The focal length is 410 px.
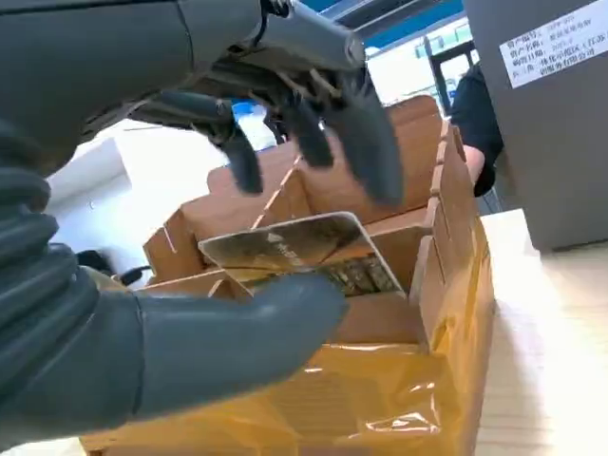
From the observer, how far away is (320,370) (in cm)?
14.7

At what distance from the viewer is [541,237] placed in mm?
291

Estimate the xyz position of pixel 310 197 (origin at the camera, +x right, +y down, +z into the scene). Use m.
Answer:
(0.005, -0.020, 0.271)

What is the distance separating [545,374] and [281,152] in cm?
21.7

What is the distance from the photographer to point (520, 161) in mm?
271

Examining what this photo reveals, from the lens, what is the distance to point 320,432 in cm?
15.1

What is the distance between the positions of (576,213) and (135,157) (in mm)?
498

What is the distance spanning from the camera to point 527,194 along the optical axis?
280 millimetres

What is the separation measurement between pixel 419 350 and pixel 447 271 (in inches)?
1.55

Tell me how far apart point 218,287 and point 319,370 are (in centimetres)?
6.9

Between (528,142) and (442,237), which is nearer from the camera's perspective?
(442,237)

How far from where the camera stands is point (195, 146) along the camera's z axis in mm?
621

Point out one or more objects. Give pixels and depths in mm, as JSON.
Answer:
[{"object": "box", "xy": [429, 286], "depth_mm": 131}, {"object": "gold-patterned card", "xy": [300, 249], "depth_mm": 125}]

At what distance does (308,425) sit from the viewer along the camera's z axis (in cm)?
15.3

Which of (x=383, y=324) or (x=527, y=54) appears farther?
(x=527, y=54)

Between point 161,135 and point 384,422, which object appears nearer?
point 384,422

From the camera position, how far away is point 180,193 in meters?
0.592

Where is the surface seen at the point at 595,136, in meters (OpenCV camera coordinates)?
(0.186, -0.059, 0.243)
